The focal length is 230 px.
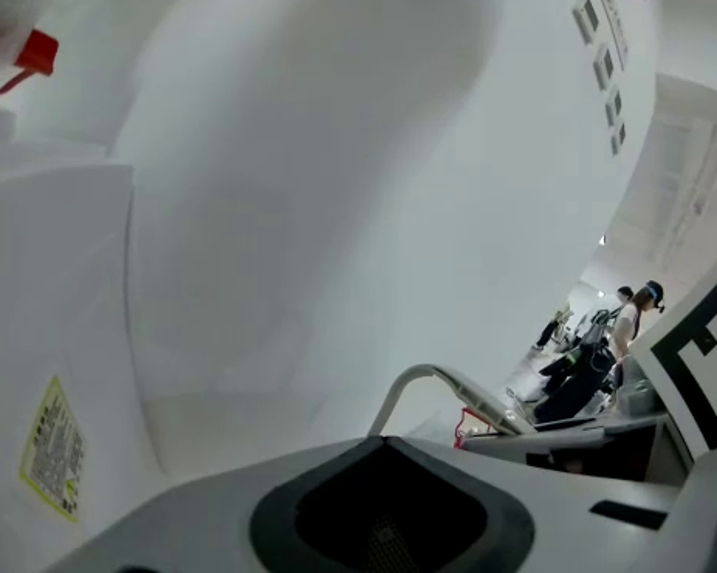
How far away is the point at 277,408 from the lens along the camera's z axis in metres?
0.348

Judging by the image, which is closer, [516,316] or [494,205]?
[494,205]

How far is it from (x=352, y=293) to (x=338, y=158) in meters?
0.159

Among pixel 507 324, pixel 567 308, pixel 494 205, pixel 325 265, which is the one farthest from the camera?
pixel 567 308

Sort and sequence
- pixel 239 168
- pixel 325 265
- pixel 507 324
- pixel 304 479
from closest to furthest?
1. pixel 304 479
2. pixel 239 168
3. pixel 325 265
4. pixel 507 324

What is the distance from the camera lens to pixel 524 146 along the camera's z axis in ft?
0.991

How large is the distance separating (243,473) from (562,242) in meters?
0.778

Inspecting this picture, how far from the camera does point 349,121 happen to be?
0.674 ft

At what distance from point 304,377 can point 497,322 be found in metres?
0.507

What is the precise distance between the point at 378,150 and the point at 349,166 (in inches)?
1.41

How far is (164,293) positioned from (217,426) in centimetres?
24.5

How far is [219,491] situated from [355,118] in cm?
27.5

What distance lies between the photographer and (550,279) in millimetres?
588

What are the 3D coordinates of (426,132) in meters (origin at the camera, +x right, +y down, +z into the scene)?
(0.073, -0.176, 0.240)

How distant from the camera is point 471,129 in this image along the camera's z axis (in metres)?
0.257

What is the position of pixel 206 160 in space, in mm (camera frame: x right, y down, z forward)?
(-126, -108, 172)

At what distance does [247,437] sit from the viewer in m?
0.350

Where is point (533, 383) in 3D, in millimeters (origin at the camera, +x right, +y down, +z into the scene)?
(2142, 1131, 2243)

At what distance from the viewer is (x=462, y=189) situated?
0.977 feet

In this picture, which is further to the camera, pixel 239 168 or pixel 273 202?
pixel 273 202

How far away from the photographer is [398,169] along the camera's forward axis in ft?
0.821

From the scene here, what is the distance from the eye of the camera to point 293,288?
26.6 centimetres

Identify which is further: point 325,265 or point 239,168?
point 325,265
